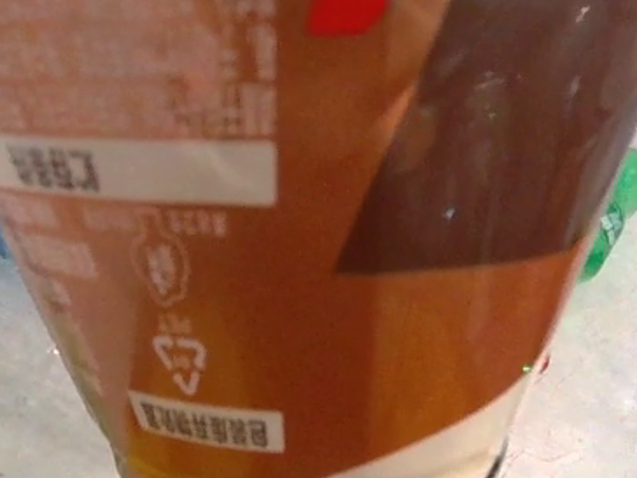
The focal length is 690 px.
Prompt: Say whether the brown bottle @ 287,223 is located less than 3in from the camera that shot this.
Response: Yes

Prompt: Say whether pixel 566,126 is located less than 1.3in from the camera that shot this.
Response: No

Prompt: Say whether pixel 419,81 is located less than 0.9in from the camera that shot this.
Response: No

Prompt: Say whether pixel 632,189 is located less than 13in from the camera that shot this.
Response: No

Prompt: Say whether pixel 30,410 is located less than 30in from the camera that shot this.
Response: Yes

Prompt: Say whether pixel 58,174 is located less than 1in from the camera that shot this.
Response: No

